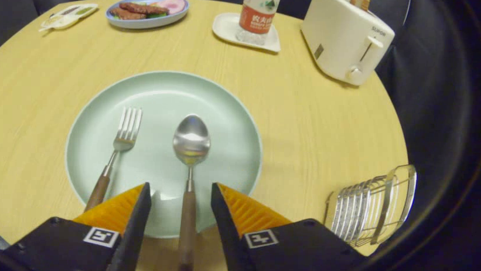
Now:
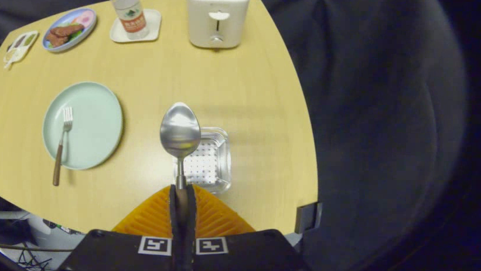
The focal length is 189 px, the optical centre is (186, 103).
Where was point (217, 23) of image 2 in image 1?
[365, 52]
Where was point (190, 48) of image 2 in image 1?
[316, 74]
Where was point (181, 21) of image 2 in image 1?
[301, 42]
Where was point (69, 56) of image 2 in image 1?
[142, 38]
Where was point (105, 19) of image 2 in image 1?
[199, 12]
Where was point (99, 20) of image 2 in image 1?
[190, 11]
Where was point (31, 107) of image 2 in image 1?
[54, 90]
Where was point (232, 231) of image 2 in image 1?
on the gripper
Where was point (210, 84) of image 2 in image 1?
[346, 124]
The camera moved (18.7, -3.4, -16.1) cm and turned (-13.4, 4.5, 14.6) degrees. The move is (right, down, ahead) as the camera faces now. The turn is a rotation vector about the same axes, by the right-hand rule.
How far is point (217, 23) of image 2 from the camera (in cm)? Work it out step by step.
Same point in image 1: (365, 52)
Lens distortion: too large to triangulate
Estimated depth ≈ 33.6 cm
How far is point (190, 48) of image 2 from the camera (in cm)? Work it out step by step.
Same point in image 1: (316, 74)
Lens distortion: too large to triangulate
Estimated depth ≈ 44.3 cm
